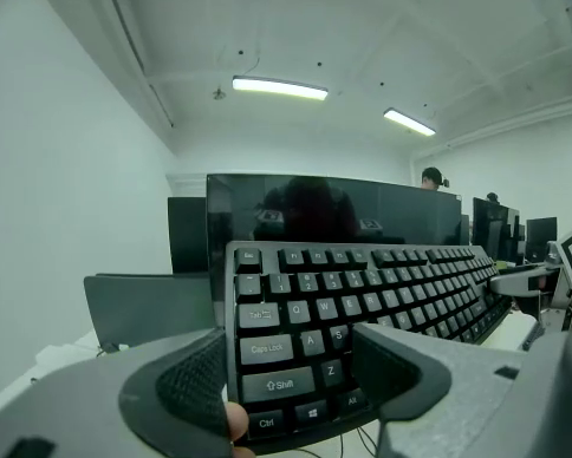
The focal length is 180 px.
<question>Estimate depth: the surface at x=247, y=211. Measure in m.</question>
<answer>0.30</answer>
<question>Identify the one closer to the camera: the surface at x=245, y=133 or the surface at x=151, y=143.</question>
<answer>surface at x=151, y=143</answer>
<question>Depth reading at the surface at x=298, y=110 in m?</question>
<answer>2.96</answer>
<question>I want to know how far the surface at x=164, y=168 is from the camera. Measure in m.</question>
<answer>2.56</answer>
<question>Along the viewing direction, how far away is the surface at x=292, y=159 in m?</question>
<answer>3.35</answer>
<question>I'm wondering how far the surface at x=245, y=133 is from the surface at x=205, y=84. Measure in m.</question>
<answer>1.13</answer>
